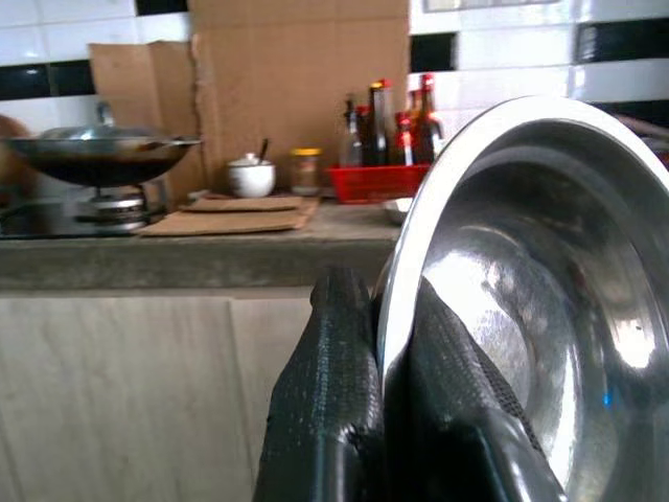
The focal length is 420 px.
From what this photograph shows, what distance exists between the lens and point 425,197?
7.9cm

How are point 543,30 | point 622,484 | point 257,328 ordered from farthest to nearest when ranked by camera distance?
point 543,30, point 257,328, point 622,484

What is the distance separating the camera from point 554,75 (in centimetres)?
109.3

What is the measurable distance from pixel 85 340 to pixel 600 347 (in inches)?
31.60

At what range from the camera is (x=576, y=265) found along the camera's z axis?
0.153 metres

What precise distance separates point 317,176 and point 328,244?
51.4 centimetres

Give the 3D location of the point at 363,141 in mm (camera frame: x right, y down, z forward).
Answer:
(68, -240, 1001)

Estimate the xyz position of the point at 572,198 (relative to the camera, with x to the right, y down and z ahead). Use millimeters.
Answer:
(79, -15, 140)

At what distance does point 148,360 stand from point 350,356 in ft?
2.530

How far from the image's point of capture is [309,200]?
3.444ft

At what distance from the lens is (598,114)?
10.8 cm

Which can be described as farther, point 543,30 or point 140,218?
point 543,30

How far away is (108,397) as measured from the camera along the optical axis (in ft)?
2.526

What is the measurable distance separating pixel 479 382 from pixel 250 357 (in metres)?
0.692

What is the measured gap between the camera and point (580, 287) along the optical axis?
0.154 m

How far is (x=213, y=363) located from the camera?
72.5 cm

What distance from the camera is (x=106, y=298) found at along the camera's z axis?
2.335 ft

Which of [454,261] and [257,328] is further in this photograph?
[257,328]

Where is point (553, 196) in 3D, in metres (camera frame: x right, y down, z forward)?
(0.073, -0.016, 0.141)

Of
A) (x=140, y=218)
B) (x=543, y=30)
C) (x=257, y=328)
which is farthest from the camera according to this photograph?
(x=543, y=30)

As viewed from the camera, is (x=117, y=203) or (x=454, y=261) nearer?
(x=454, y=261)

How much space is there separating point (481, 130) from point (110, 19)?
139.7cm

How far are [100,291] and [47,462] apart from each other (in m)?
0.412
